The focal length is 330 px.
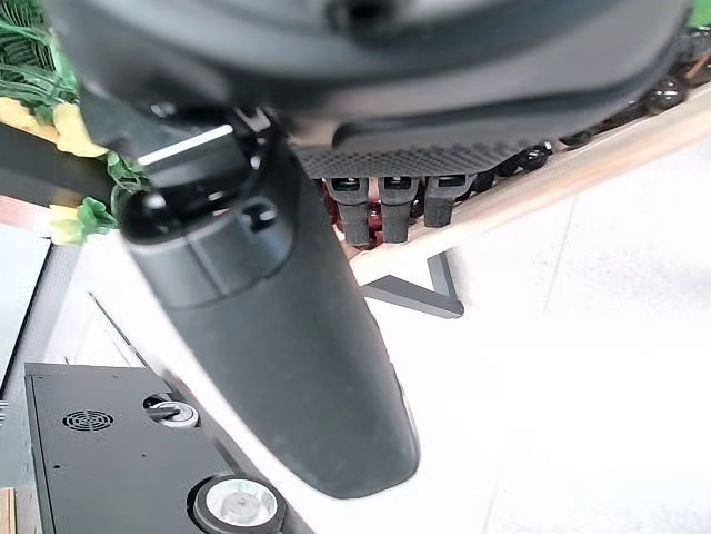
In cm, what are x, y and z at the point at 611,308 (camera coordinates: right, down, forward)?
(33.7, 3.9, 43.1)

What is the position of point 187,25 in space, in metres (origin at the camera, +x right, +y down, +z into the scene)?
(-0.018, -0.028, 0.037)

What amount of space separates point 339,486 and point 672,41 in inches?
3.75

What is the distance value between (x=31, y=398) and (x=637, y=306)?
1.266 m

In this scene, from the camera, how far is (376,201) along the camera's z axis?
6.05 inches

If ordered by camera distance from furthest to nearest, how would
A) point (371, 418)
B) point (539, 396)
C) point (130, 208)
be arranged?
point (539, 396) > point (371, 418) > point (130, 208)

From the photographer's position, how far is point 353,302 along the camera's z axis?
6.7cm

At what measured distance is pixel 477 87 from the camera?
4.4cm

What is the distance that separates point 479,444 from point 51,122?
57.4cm

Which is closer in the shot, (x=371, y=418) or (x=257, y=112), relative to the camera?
(x=257, y=112)

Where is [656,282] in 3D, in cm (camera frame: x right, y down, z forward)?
(37.5, 0.4, 40.7)

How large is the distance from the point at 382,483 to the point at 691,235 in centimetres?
52.2

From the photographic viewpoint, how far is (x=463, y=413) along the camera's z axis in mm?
517

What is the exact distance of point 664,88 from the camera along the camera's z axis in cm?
13.2

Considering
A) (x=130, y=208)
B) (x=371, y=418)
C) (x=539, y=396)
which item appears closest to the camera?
(x=130, y=208)

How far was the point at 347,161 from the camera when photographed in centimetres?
8.0

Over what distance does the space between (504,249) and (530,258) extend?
0.134 ft

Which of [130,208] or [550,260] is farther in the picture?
[550,260]

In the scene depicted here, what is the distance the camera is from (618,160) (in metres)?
0.127

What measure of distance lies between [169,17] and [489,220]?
0.143 m

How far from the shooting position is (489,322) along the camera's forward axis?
1.718 feet

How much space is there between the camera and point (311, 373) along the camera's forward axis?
0.199ft

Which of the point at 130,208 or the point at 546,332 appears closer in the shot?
the point at 130,208
